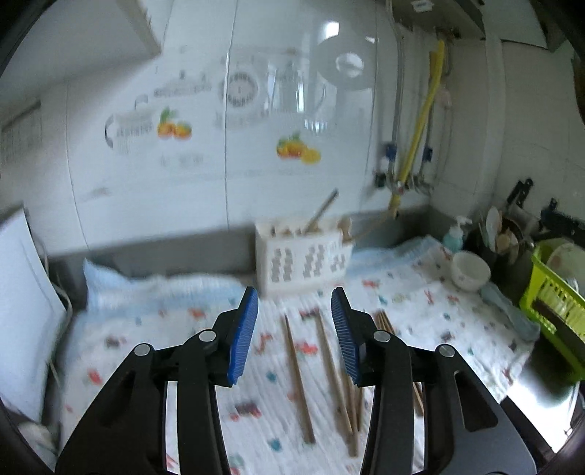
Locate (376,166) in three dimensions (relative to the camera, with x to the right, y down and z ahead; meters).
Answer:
(0.207, -0.177, 0.527)

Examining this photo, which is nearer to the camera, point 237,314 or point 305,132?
point 237,314

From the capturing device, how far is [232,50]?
11.30 inches

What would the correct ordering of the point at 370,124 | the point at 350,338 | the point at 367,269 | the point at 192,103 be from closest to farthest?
the point at 350,338 → the point at 192,103 → the point at 370,124 → the point at 367,269

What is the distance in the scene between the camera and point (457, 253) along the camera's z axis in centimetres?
50.4

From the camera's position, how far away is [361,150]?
1.608ft

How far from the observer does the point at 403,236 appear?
2.164 ft

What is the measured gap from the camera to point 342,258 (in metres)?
0.448

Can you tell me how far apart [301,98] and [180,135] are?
236 millimetres

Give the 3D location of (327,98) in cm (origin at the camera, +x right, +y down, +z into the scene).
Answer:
(6.7, -28.5, 40.0)

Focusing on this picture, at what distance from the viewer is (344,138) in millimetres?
458

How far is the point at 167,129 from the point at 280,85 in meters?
0.221

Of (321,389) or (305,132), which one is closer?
(321,389)

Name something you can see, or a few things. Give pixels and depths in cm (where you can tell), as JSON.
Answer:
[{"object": "yellow hose", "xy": [419, 128], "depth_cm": 45.5}, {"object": "green dish rack", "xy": [551, 296]}, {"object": "white bowl", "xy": [470, 270], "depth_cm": 48.7}, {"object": "soap bottle", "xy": [453, 238], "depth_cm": 54.1}, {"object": "white slotted utensil basket", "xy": [305, 260], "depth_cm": 40.5}, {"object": "white board", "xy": [22, 314]}]

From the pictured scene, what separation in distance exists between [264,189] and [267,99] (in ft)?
0.584

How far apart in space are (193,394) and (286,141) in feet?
1.424

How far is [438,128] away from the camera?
1.793ft

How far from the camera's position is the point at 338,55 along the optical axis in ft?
1.172
